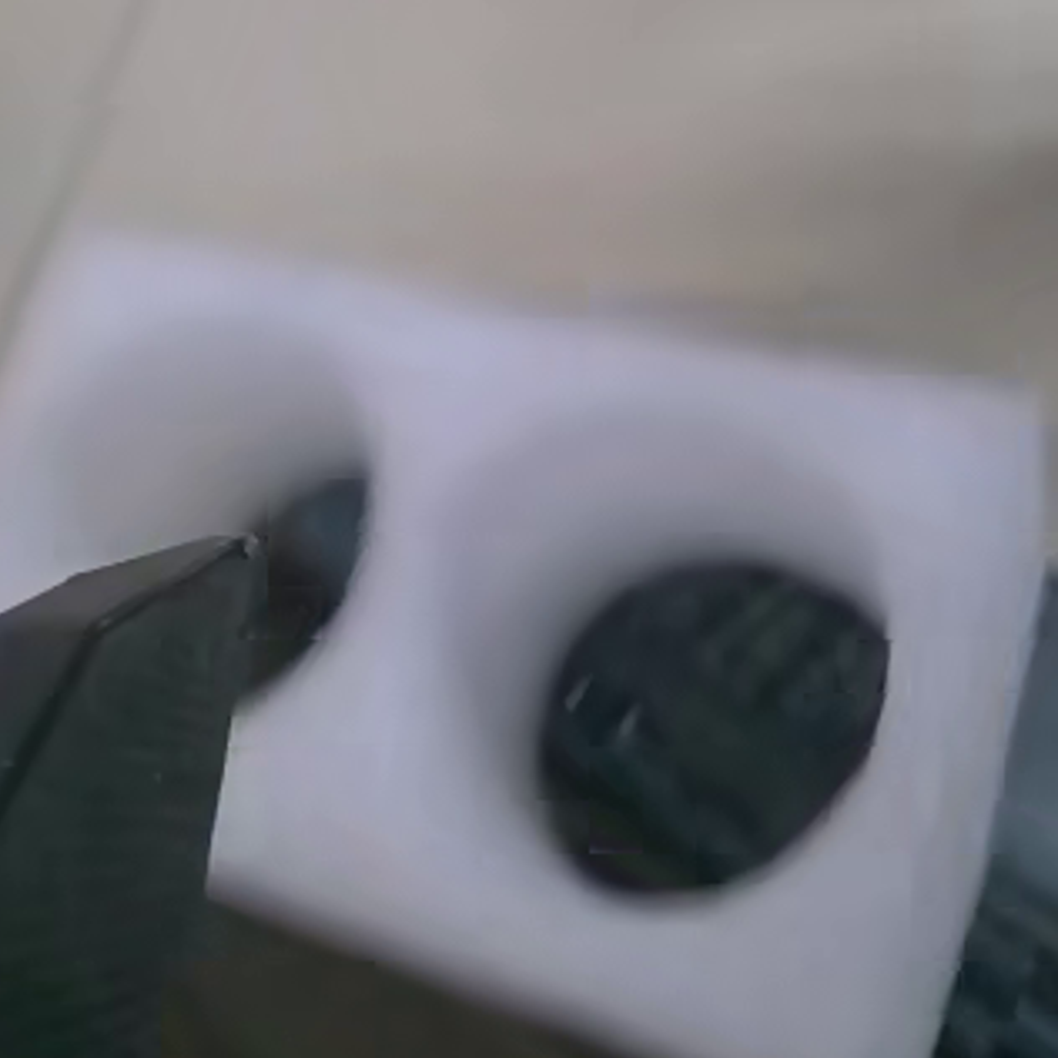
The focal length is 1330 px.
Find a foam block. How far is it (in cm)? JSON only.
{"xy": [778, 463], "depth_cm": 15.4}
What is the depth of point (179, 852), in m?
0.084
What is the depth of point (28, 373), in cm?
18.4
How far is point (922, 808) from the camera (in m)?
0.137
